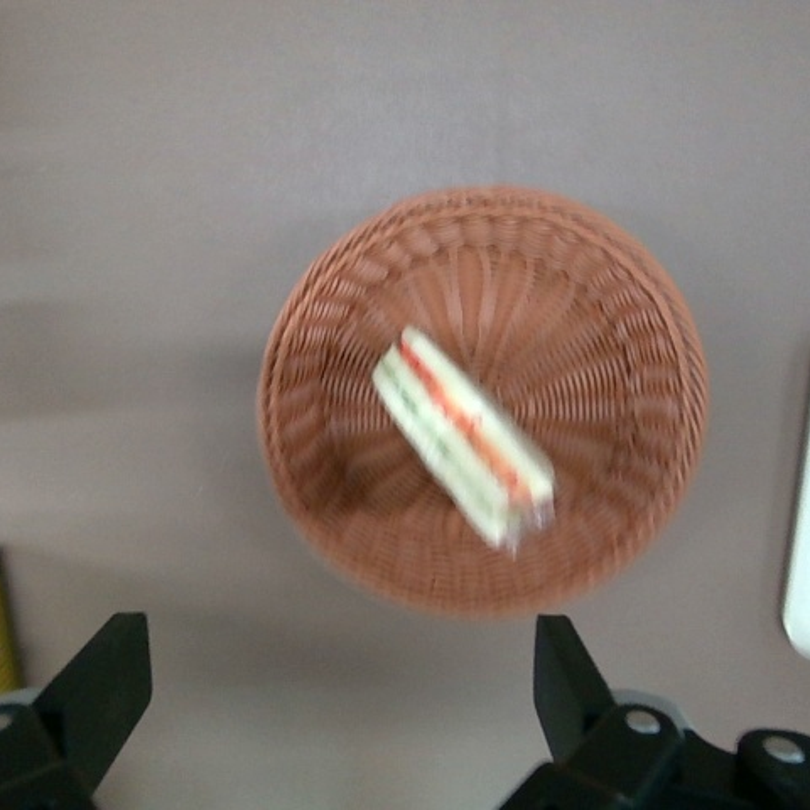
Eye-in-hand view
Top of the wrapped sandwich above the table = 129 mm.
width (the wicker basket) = 290 mm.
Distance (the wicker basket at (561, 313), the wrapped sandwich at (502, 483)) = 144 mm.
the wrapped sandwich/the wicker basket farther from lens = The wicker basket.
